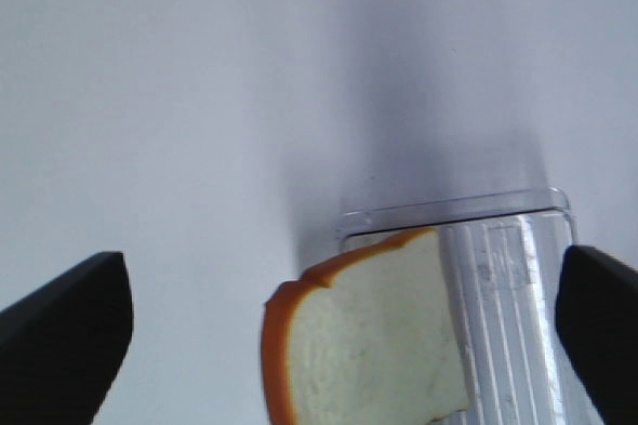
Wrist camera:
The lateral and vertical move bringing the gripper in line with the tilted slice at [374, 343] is 18 mm to the right and 120 mm down.
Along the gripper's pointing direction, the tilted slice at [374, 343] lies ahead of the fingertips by 120 mm.
